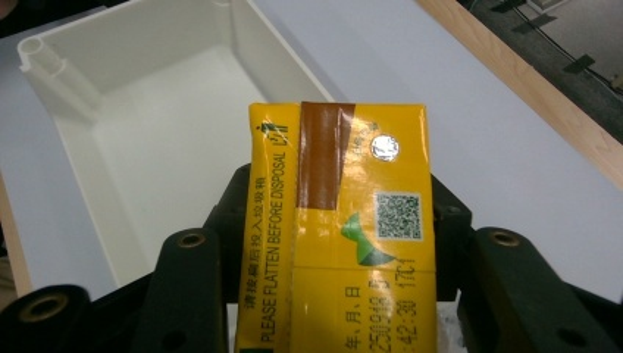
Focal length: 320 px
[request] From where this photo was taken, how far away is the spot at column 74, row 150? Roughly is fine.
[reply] 285 mm
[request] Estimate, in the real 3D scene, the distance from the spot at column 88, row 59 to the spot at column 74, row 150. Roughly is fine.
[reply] 87 mm
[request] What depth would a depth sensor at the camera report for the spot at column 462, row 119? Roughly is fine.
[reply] 341 mm
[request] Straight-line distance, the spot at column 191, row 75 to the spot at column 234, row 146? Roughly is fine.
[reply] 103 mm
